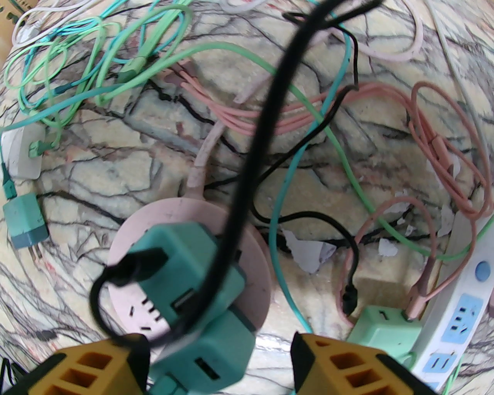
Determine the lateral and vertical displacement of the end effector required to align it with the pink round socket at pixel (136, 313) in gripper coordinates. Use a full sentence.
Aligning the claw with the pink round socket at pixel (136, 313) in the gripper frame takes 5.5 centimetres to the left and 4.2 centimetres down.
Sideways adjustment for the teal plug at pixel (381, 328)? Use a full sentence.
In the left-right direction, the teal plug at pixel (381, 328) is displaced from the claw by 8.3 centimetres to the right.
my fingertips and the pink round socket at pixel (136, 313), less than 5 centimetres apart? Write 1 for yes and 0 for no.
0
